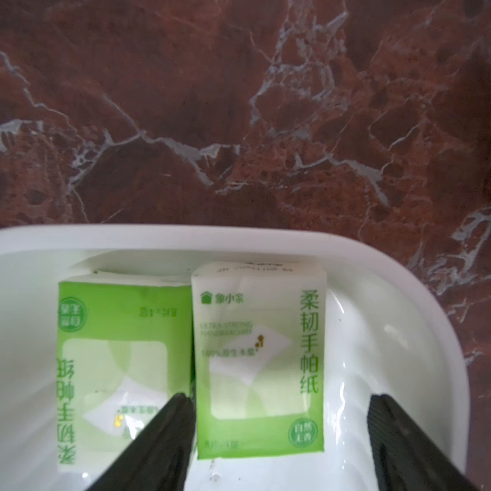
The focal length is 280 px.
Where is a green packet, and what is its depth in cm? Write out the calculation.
Position in the image: (124, 316)
Edge pixels: (56, 371), (191, 374)
Size in the image = √((191 - 56)² + (374 - 371)²) = 135 px
Physical size ≈ 5.1 cm
Distance from the camera = focal length · physical size / size in the image = 280 · 5.1 / 135 = 10.6 cm
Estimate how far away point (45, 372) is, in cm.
11.3
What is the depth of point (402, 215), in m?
0.141
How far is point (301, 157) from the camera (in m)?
0.135
